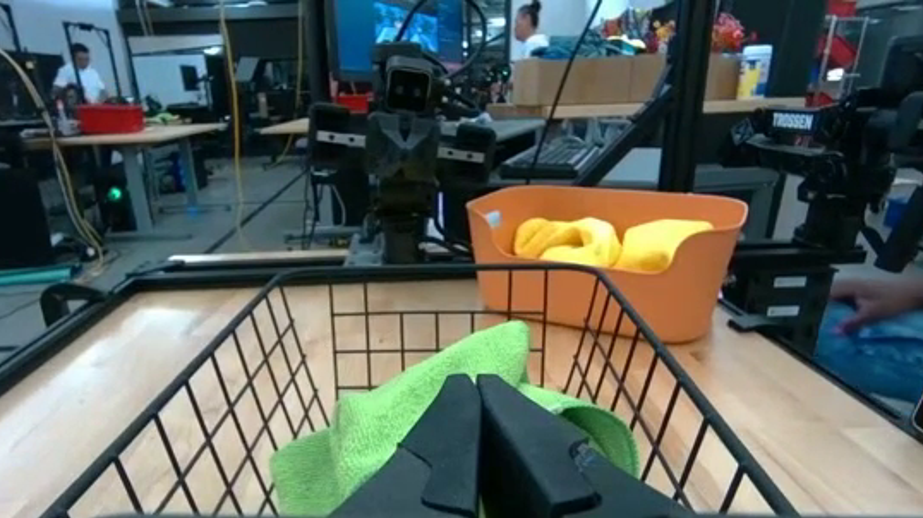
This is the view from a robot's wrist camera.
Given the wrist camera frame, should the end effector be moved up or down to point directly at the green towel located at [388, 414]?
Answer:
down
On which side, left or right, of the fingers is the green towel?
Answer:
left
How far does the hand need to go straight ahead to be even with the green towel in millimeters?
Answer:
138 mm
